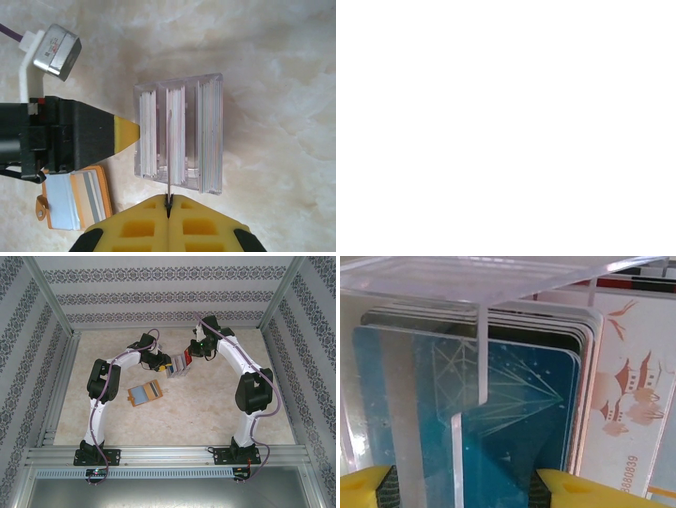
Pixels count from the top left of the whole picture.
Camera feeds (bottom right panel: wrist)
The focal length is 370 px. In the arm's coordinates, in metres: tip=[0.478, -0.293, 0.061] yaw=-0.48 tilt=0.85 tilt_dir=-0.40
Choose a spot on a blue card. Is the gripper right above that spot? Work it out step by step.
Blue card: pixel (525, 431)
Going straight down, the gripper lands at: (453, 478)
Error right in the image ≈ 0.009 m
Error up in the image ≈ 0.017 m
Image right, in the arm's axes = (cos(yaw), sin(yaw)) = (cos(-0.48), sin(-0.48)) = (0.887, -0.462)
Image up, in the arm's axes = (-sin(yaw), cos(yaw)) = (0.462, 0.887)
Move = error right × image right + error up × image up = 0.009 × (0.887, -0.462) + 0.017 × (0.462, 0.887) = (0.016, 0.011) m
New position = tip + move = (0.478, -0.293) + (0.016, 0.011) = (0.494, -0.282) m
Length of the move = √(0.016² + 0.011²) = 0.019 m
Lined up (within 0.02 m)? 0.019 < 0.02, so yes
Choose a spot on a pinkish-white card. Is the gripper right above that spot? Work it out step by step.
Pinkish-white card: pixel (636, 395)
Going straight down, the gripper lands at: (453, 478)
Error right in the image ≈ 0.044 m
Error up in the image ≈ 0.016 m
Image right, in the arm's axes = (cos(yaw), sin(yaw)) = (cos(-0.48), sin(-0.48)) = (0.887, -0.462)
Image up, in the arm's axes = (-sin(yaw), cos(yaw)) = (0.462, 0.887)
Move = error right × image right + error up × image up = 0.044 × (0.887, -0.462) + 0.016 × (0.462, 0.887) = (0.046, -0.006) m
New position = tip + move = (0.478, -0.293) + (0.046, -0.006) = (0.524, -0.299) m
Length of the move = √(0.046² + (-0.006)²) = 0.046 m
Lined up (within 0.02 m)? 0.046 ≥ 0.02, so no
